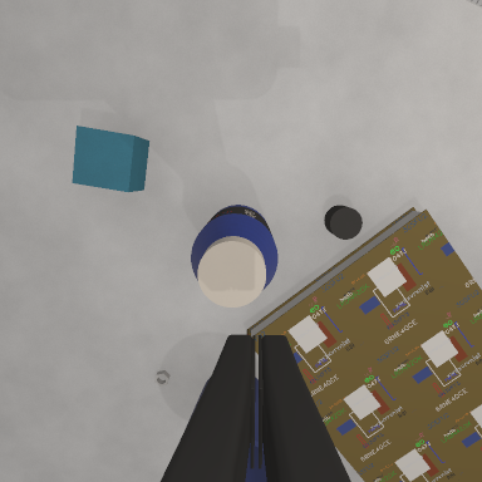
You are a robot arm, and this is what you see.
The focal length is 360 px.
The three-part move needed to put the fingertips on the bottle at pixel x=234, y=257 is 1 cm to the left, 2 cm up and 5 cm forward.
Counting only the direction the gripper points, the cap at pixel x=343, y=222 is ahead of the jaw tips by 13 cm.
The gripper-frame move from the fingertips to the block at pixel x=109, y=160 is 9 cm to the left, 7 cm up and 11 cm forward.
